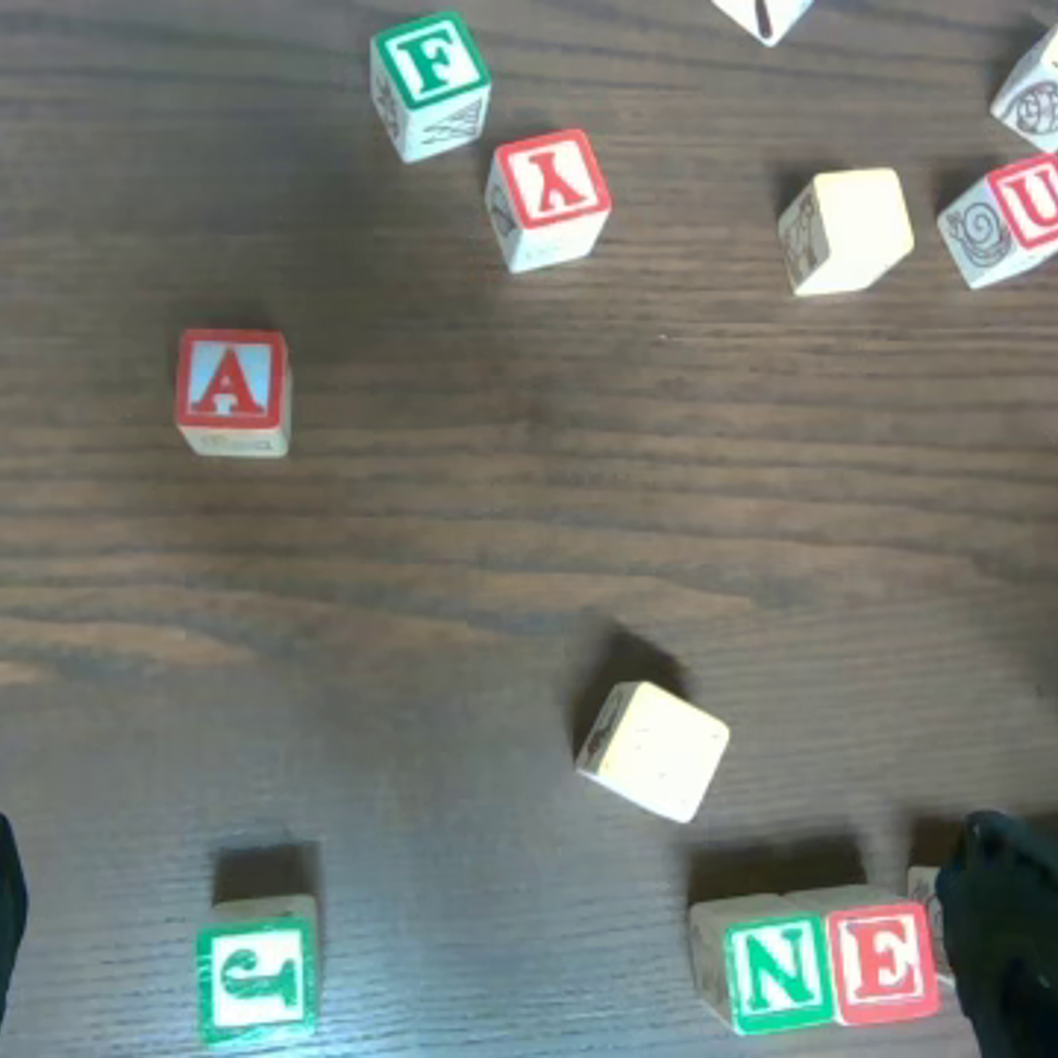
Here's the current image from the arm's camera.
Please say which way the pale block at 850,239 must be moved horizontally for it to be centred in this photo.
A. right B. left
B
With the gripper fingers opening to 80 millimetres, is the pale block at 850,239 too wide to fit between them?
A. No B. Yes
A
